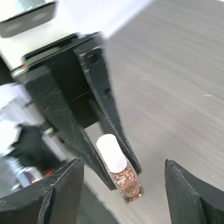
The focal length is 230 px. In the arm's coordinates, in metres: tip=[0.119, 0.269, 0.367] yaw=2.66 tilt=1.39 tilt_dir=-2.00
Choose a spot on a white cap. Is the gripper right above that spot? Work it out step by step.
White cap: at (110, 153)
Spot straight below the gripper: (141, 189)
Gap right in the image ≈ -0.011 m
Gap up in the image ≈ 0.012 m
Image right, in the arm's axes = (cos(yaw), sin(yaw)) = (cos(2.66), sin(2.66)) = (-0.886, 0.463)
Image up, in the arm's axes = (-sin(yaw), cos(yaw)) = (-0.463, -0.886)
Move = gap right × image right + gap up × image up = -0.011 × (-0.886, 0.463) + 0.012 × (-0.463, -0.886) = (0.004, -0.016) m
New position = tip + move = (0.119, 0.269) + (0.004, -0.016) = (0.123, 0.253) m
Length of the move = √(0.004² + (-0.016)²) = 0.016 m
Lined up (within 0.02 m)? 0.016 < 0.02, so yes
